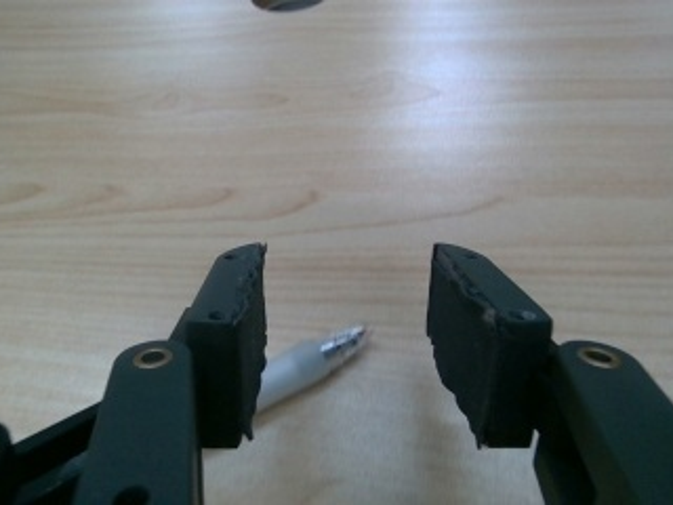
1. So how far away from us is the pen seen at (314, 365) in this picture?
5.0 in.
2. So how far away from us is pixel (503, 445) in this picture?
3.0 in.
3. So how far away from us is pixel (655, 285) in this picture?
5.6 in.
